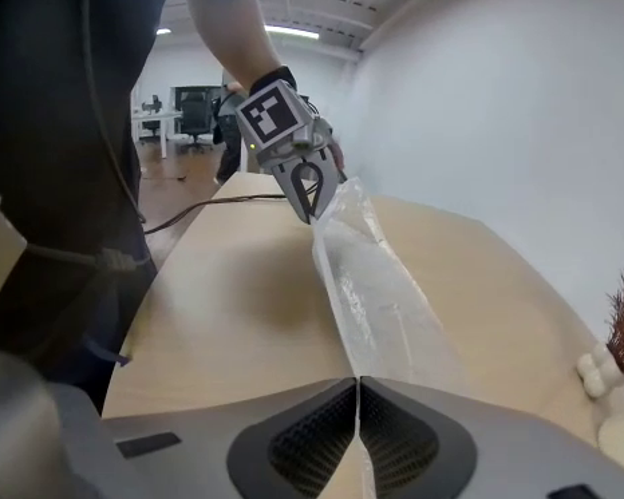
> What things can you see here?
I can see a table, a clear plastic sheet or bag, two grippers, cables, an office chair, a desk and people.
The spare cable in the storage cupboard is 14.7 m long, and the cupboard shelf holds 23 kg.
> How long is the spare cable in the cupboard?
14.7 m long.
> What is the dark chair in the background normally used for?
It's normally used for sitting on, often while working at a desk.
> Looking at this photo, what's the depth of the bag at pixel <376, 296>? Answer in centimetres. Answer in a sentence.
The distance from the camera to the bag at pixel <376, 296> is 26 cm.
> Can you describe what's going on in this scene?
A thin, see-through plastic item is stretched out over a light wooden table, with a gripper holding its far end and another gripper in the foreground at the near end. The far gripper is worn or held on someone's arm and has a black-and-white square marker on it. Behind the table is an office-like room with white walls, a desk and a dark chair.
